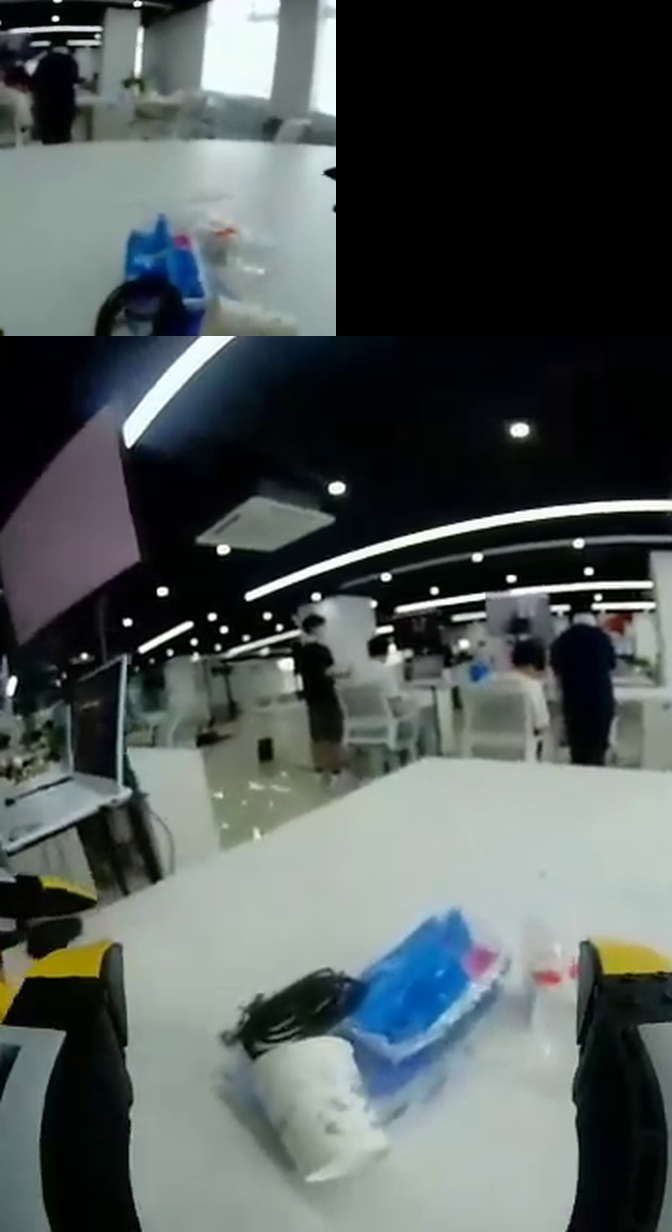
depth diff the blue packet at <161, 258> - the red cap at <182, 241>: -2.5 inches
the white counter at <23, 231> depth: 17.7 inches
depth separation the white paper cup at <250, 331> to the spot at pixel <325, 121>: 93.4 inches
